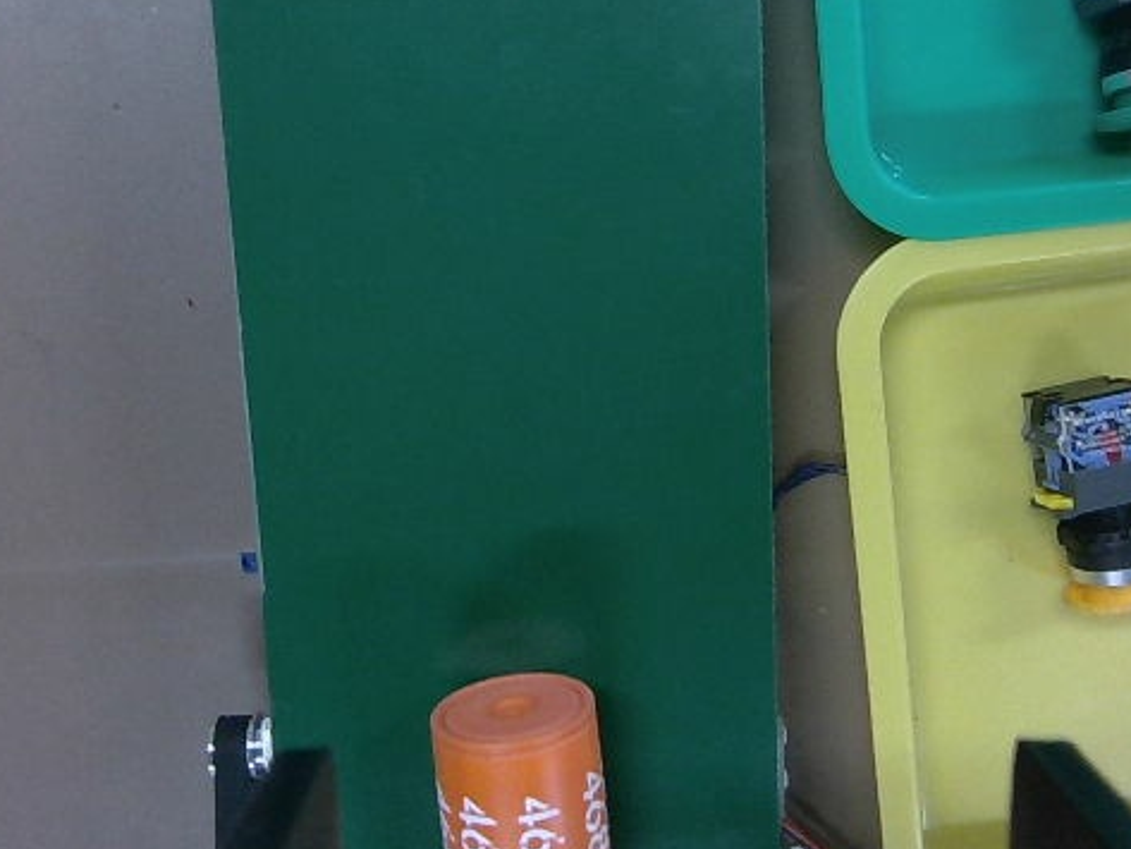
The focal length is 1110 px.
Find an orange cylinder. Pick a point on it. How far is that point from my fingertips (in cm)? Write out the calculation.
Where the fingertips would meet: pixel (670, 778), depth ~ 16.0 cm
Orange cylinder: pixel (515, 740), depth ~ 27.7 cm
Ahead = object depth - fingertip depth = 27.7 - 16.0 = 11.7 cm
Right of the fingertips ~ -3.1 cm
Down from the fingertips ~ 3.5 cm
Total distance = sqrt(ahead**2 + right**2 + down**2) = sqrt(11.7**2 + (-3.1)**2 + 3.5**2) = 12.6 cm
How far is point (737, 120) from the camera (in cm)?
30.6
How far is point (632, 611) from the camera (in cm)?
32.3
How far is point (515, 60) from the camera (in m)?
0.299
